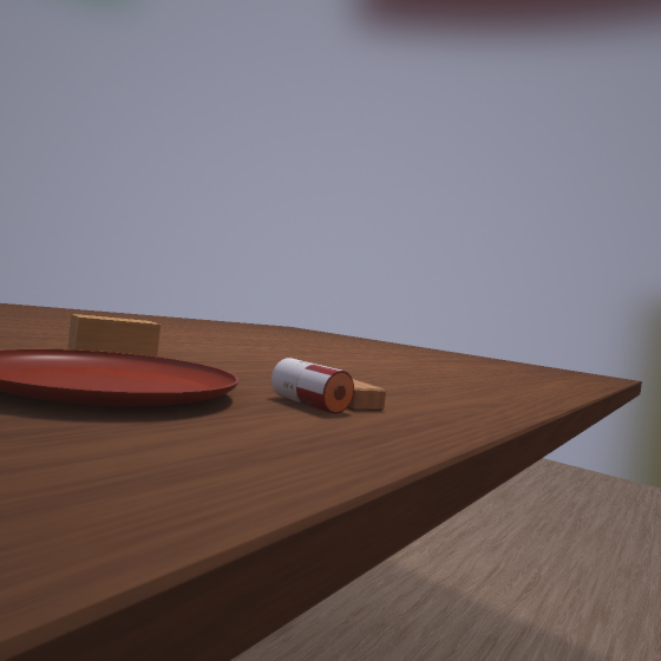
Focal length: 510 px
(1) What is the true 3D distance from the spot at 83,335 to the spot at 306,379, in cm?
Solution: 21.3 cm
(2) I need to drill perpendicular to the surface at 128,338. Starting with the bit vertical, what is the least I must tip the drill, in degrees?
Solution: 90°
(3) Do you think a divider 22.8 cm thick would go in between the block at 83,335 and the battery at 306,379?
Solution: No
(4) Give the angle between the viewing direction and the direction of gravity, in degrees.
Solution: 88°
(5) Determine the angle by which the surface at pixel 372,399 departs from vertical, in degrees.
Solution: 0°
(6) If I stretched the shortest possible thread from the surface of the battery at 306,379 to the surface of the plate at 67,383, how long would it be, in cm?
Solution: 2.3 cm
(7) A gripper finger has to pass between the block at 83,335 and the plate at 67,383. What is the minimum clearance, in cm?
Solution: 6.8 cm
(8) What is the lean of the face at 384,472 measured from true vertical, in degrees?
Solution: 90°
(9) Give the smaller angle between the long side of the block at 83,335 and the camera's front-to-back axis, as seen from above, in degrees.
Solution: 53°
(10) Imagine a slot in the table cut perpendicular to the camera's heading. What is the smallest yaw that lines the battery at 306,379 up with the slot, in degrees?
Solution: 46°
